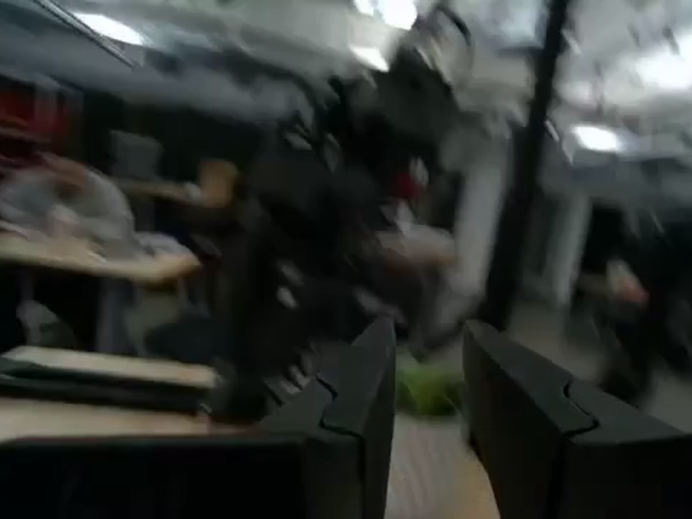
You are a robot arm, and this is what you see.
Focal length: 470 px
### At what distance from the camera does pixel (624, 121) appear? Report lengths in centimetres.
419.1 centimetres

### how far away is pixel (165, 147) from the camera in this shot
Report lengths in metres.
4.658 metres

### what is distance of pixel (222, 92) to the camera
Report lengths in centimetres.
465.1 centimetres

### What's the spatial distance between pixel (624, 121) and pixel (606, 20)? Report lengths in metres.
0.916 metres

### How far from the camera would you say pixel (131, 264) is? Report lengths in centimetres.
216.0 centimetres

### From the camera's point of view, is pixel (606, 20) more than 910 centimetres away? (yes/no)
no

